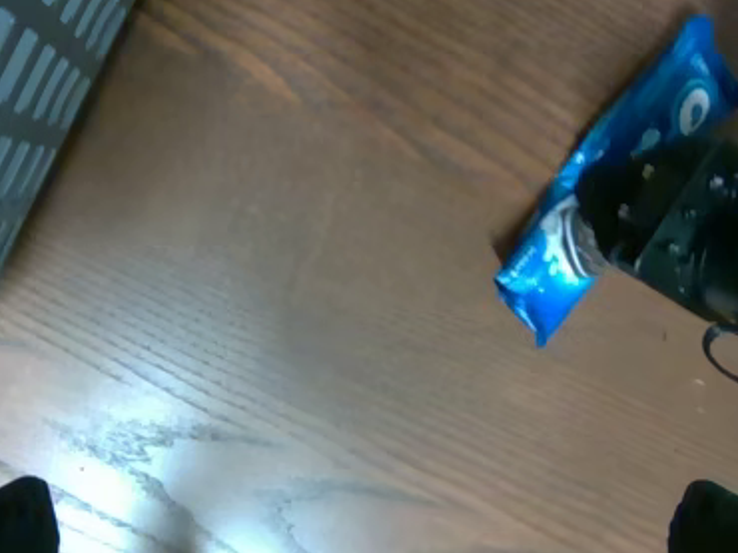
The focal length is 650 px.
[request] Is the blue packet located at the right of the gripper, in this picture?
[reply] yep
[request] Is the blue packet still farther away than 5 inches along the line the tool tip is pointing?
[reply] yep
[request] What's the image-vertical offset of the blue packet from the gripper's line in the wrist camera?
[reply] up: 0.3 inches
